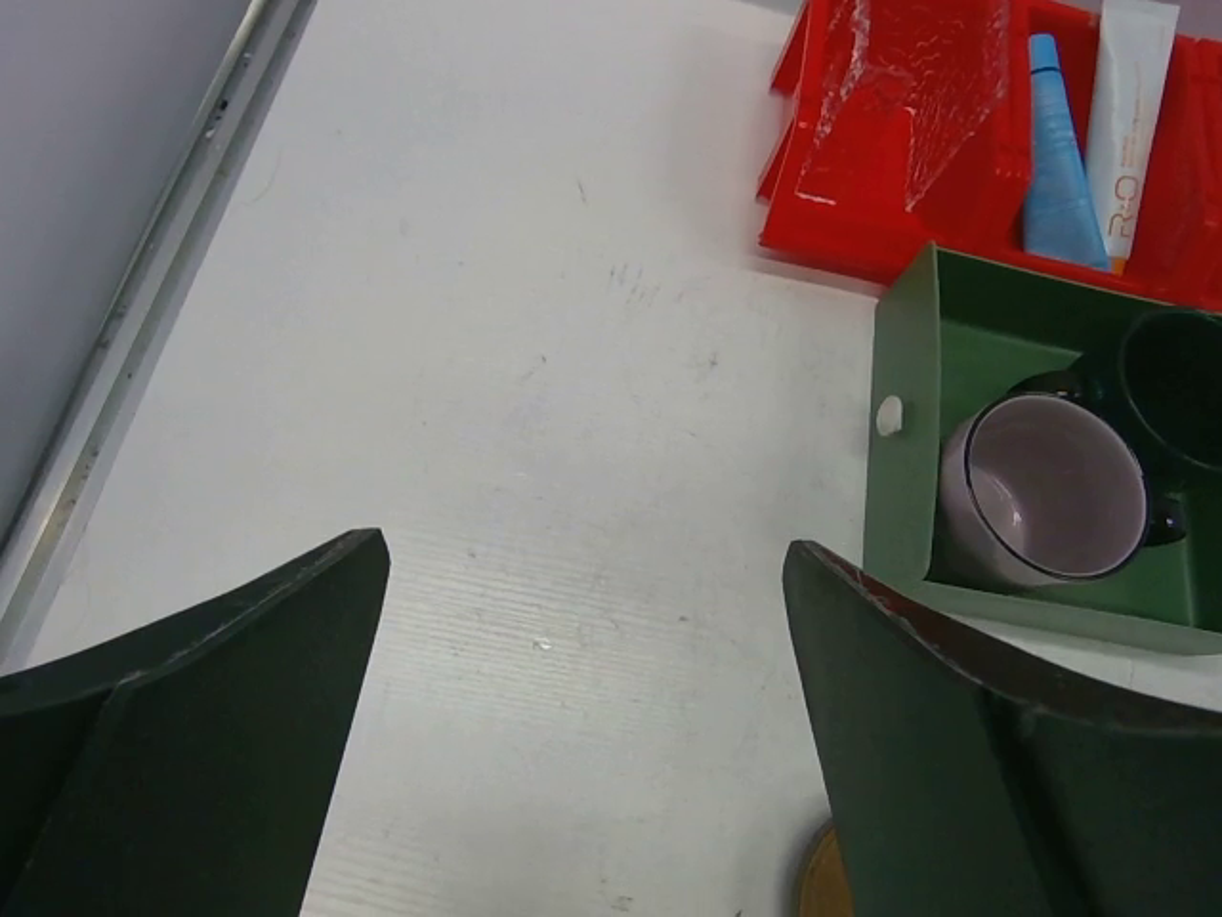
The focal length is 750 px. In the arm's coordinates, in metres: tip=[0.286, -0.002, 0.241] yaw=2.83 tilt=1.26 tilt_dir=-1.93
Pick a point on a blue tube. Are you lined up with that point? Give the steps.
Blue tube: pixel (1058, 211)
Spot straight below the gripper: (533, 671)
Error right in the image ≈ 0.298 m
Error up in the image ≈ 0.267 m
Image right, in the arm's axes = (cos(yaw), sin(yaw)) = (cos(2.83), sin(2.83)) = (-0.952, 0.307)
Image up, in the arm's axes = (-sin(yaw), cos(yaw)) = (-0.307, -0.952)
Move = error right · image right + error up · image up = 0.298 · (-0.952, 0.307) + 0.267 · (-0.307, -0.952) = (-0.366, -0.163) m
Target = tip + move = (0.286, -0.002) + (-0.366, -0.163) = (-0.080, -0.165) m
Distance to move = √((-0.366)² + (-0.163)²) = 0.401 m
Lined up (within 0.02 m)? 0.401 ≥ 0.02, so no
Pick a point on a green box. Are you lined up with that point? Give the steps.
Green box: pixel (965, 325)
Spot straight below the gripper: (533, 671)
Error right in the image ≈ 0.250 m
Error up in the image ≈ 0.207 m
Image right, in the arm's axes = (cos(yaw), sin(yaw)) = (cos(2.83), sin(2.83)) = (-0.952, 0.307)
Image up, in the arm's axes = (-sin(yaw), cos(yaw)) = (-0.307, -0.952)
Move = error right · image right + error up · image up = 0.250 · (-0.952, 0.307) + 0.207 · (-0.307, -0.952) = (-0.302, -0.120) m
Target = tip + move = (0.286, -0.002) + (-0.302, -0.120) = (-0.016, -0.122) m
Distance to move = √((-0.302)² + (-0.120)²) = 0.325 m
Lined up (within 0.02 m)? 0.325 ≥ 0.02, so no
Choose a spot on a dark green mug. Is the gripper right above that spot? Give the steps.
Dark green mug: pixel (1152, 381)
Spot straight below the gripper: (533, 671)
Error right in the image ≈ 0.318 m
Error up in the image ≈ 0.150 m
Image right, in the arm's axes = (cos(yaw), sin(yaw)) = (cos(2.83), sin(2.83)) = (-0.952, 0.307)
Image up, in the arm's axes = (-sin(yaw), cos(yaw)) = (-0.307, -0.952)
Move = error right · image right + error up · image up = 0.318 · (-0.952, 0.307) + 0.150 · (-0.307, -0.952) = (-0.349, -0.045) m
Target = tip + move = (0.286, -0.002) + (-0.349, -0.045) = (-0.063, -0.047) m
Distance to move = √((-0.349)² + (-0.045)²) = 0.352 m
Lined up (within 0.02 m)? 0.352 ≥ 0.02, so no
